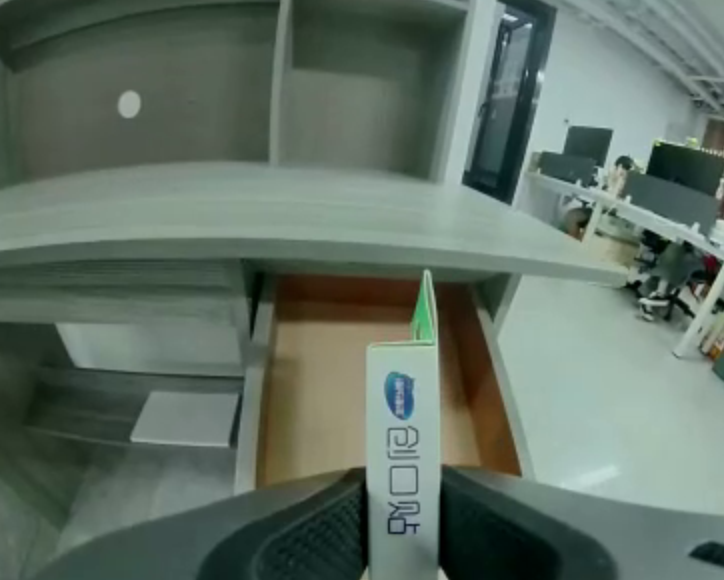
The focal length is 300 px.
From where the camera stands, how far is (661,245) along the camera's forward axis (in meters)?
1.92

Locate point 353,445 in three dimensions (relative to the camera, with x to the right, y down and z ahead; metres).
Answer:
(-0.009, 0.126, 0.227)

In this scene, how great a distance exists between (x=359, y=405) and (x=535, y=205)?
365.7cm

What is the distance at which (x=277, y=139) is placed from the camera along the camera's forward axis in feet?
1.38

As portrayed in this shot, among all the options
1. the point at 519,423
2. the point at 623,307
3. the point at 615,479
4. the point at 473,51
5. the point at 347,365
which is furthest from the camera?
the point at 623,307

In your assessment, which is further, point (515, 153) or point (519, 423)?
point (515, 153)

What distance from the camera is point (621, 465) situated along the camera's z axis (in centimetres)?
71.1

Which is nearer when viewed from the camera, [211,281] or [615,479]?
[211,281]

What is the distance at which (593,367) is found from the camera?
1175 mm

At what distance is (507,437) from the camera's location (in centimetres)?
19.4

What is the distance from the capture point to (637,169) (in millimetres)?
1819

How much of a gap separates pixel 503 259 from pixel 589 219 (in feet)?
10.81

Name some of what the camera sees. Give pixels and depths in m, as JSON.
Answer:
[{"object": "open drawer", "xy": [309, 405], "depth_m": 0.245}, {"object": "slim white-and-green box", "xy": [403, 477], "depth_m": 0.087}]

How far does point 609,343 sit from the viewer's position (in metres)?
1.37

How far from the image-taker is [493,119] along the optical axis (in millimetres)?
3173

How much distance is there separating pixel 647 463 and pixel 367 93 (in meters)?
1.40

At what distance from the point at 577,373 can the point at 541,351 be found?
196 mm

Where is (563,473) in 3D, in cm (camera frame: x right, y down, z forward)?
(61.9, 55.7, 71.4)
